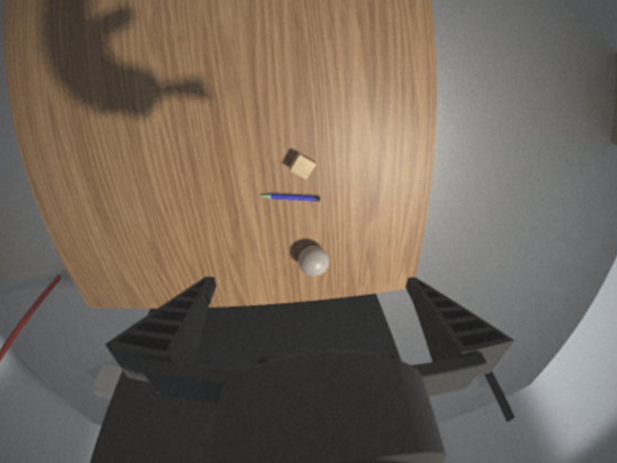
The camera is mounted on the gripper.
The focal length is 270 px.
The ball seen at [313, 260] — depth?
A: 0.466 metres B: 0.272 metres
A: 0.466 metres
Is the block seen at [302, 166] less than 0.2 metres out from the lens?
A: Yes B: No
B: No
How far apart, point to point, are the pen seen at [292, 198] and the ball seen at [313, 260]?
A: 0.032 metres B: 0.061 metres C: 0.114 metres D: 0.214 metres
C: 0.114 metres
